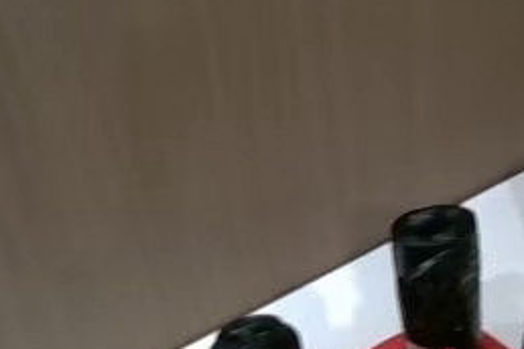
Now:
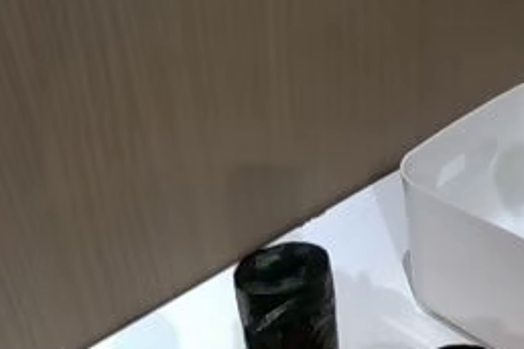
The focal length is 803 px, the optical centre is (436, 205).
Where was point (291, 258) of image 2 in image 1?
[442, 218]
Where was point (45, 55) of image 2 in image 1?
[228, 44]
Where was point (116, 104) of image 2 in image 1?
[284, 91]
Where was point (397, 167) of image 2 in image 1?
out of view
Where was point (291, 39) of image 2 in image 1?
[437, 37]
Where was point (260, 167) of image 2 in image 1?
[406, 157]
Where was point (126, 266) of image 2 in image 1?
[285, 242]
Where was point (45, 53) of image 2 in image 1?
[228, 43]
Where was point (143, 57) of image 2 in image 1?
[308, 49]
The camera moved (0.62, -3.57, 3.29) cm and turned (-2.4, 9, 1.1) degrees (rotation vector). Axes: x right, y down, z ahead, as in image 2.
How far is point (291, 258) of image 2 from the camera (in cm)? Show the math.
Match in image 1: (442, 218)
Lens distortion: small
With the camera's turn undone = (442, 218) rotated by (2.4, -9, -1.1) degrees = (315, 185)
Disparity in y = 185 - 258 = -73 px
Pixels from centre = 185 - 205 = -20 px
Depth = (focal length * move down - pixels from centre * move ahead) / disparity = (803 * (-3.57) - (-20) * 3.29) / (-73) = (-2866.71 - (-65.8)) / (-73) = -2800.91 / (-73) = 38.4 cm
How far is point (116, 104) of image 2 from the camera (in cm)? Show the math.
Match in image 1: (284, 91)
Lens distortion: small
With the camera's turn undone = (284, 91) rotated by (2.4, -9, -1.1) degrees = (144, 55)
Disparity in y = 55 - 104 = -49 px
Pixels from centre = 55 - 205 = -150 px
Depth = (focal length * move down - pixels from centre * move ahead) / disparity = (803 * (-3.57) - (-150) * 3.29) / (-49) = (-2866.71 - (-493.5)) / (-49) = -2373.21 / (-49) = 48.4 cm
